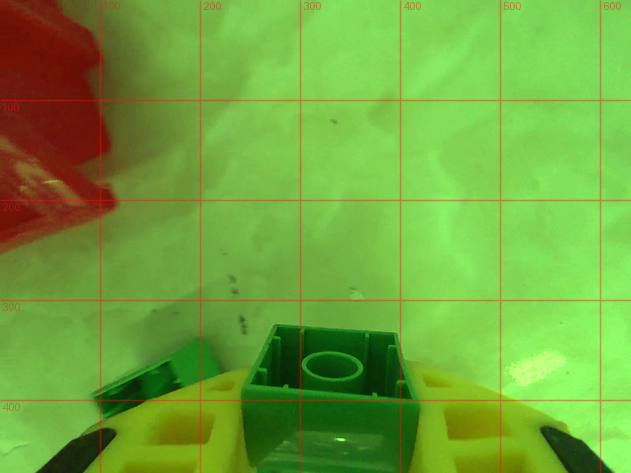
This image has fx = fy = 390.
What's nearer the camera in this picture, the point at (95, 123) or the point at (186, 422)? point at (186, 422)
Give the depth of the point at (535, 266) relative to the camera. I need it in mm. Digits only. 115
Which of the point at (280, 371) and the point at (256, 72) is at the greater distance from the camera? point at (256, 72)
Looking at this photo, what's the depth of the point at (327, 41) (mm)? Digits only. 120
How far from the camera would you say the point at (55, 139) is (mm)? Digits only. 115
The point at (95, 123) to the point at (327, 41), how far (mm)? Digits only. 83
